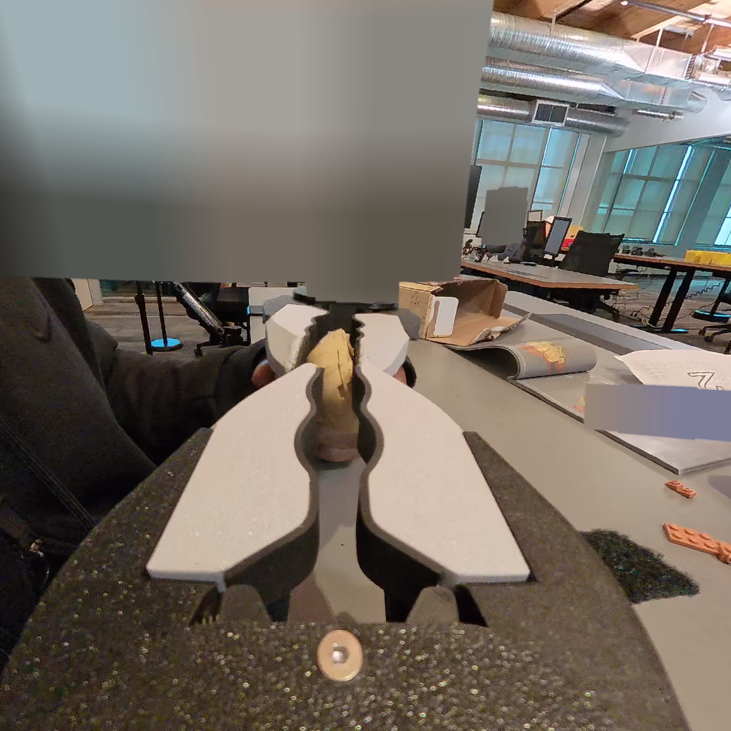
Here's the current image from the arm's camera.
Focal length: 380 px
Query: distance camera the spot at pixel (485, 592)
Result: About 6.0 cm.
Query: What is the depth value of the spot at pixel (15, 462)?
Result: About 14.8 cm.
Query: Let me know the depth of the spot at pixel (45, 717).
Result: About 4.0 cm.
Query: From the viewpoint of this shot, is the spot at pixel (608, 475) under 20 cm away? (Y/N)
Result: N.
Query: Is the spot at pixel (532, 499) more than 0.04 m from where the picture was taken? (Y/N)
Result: Y.
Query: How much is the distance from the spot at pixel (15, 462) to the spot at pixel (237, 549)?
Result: About 15.4 cm.
